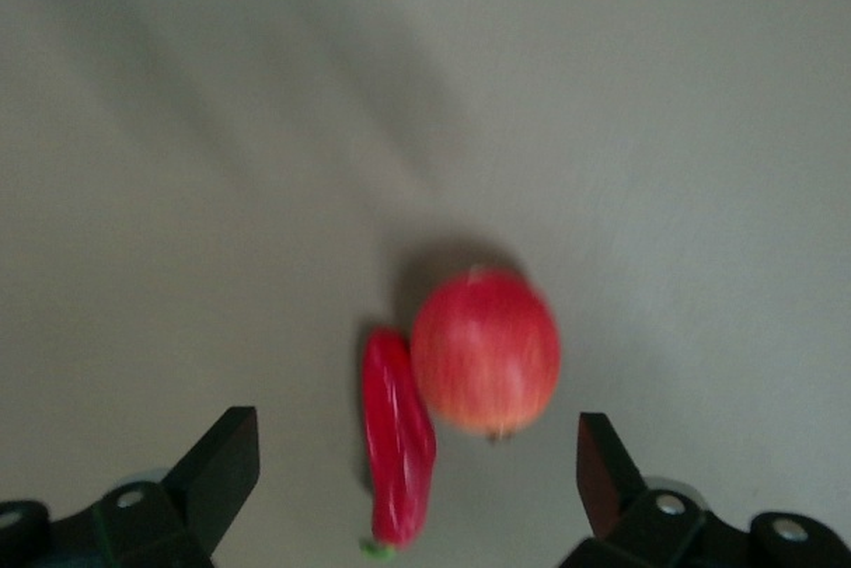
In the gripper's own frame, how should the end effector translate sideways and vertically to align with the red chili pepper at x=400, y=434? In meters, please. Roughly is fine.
0.02 meters to the left, 0.06 meters down
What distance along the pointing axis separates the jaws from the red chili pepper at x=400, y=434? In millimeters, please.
132 millimeters
